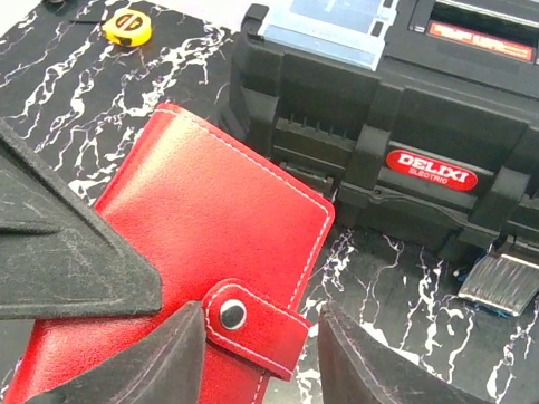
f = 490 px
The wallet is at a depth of 0.154 m.
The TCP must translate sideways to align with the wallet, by 0.010 m left.
